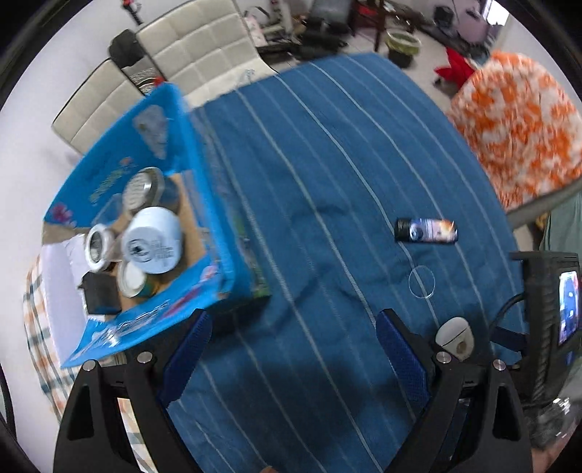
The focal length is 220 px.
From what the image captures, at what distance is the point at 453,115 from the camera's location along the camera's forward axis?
44.0 centimetres

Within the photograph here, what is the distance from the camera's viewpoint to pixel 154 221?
0.649ft

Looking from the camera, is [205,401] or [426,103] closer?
[205,401]

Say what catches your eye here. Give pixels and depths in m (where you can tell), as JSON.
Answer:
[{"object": "blue box", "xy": [189, 152]}, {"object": "blue striped cloth", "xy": [327, 152], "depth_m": 0.247}, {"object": "checked cloth", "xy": [34, 291]}]

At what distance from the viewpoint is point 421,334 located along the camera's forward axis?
199 mm

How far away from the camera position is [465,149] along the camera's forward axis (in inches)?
8.75

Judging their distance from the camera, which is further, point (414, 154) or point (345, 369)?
point (414, 154)

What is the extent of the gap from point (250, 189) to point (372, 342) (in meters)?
0.218

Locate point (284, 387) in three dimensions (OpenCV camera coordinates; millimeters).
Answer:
(-8, 153, 209)

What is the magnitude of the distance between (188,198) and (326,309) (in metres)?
0.213

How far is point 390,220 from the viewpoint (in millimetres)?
224

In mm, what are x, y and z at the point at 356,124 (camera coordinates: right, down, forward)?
(83, -158, 249)

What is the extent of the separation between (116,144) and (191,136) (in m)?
0.155

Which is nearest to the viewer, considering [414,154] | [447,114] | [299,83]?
[414,154]

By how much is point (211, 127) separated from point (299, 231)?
0.209 metres

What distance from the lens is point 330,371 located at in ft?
0.676

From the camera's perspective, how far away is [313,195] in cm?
24.1

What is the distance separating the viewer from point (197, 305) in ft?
0.432
